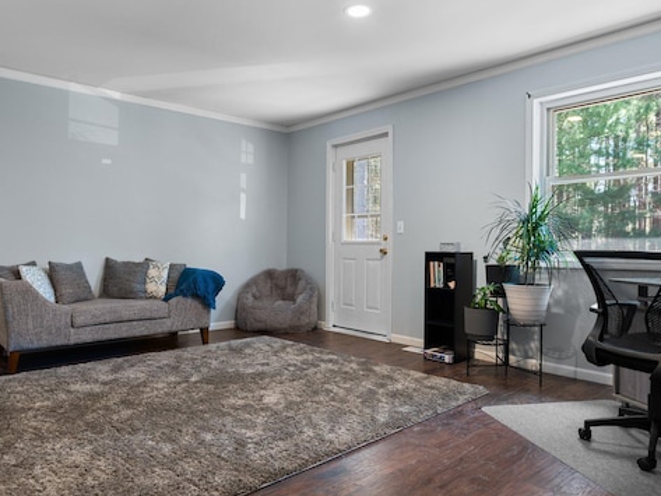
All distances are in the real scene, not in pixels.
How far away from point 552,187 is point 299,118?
3067mm

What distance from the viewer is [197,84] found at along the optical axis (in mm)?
4700

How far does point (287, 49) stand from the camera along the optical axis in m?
3.88

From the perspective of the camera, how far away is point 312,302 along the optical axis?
5.66m

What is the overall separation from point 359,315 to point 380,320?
314 mm

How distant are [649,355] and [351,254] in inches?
143

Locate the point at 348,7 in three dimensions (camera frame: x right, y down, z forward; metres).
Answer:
(0.11, -1.52, 3.20)

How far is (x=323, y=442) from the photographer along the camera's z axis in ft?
7.89

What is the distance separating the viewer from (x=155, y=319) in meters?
4.47

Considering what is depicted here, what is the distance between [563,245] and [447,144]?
137 cm

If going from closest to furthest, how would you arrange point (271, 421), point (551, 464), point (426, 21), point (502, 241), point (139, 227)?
point (551, 464), point (271, 421), point (426, 21), point (502, 241), point (139, 227)

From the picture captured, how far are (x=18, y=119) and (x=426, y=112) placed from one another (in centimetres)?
369

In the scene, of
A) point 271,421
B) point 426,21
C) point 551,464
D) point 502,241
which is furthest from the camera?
point 502,241

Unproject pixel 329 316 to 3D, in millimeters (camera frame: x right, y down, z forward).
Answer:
(-20, 795, 5837)

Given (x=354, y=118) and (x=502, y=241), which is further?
(x=354, y=118)

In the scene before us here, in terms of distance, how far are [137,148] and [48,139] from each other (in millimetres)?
842

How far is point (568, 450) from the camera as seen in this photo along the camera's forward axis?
94.6 inches

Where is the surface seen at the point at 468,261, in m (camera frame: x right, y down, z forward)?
(1.19, 0.12, 4.37)

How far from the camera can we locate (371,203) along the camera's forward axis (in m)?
5.47

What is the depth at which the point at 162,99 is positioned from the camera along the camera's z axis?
5.21 metres

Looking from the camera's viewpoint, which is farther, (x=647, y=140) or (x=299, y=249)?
(x=299, y=249)

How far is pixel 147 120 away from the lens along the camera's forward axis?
5.19m

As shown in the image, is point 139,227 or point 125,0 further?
point 139,227
